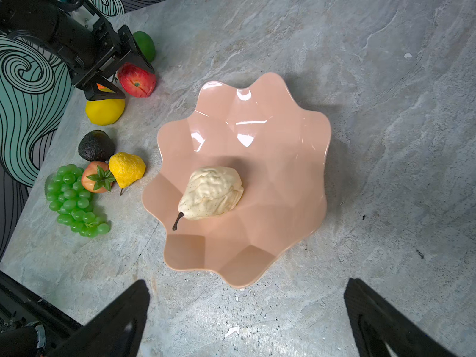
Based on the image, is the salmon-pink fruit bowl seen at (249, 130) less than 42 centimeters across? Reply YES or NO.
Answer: YES
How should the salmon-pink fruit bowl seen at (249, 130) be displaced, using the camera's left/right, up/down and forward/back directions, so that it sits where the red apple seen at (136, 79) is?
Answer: left: 22.4 centimeters, up: 11.5 centimeters and forward: 9.6 centimeters
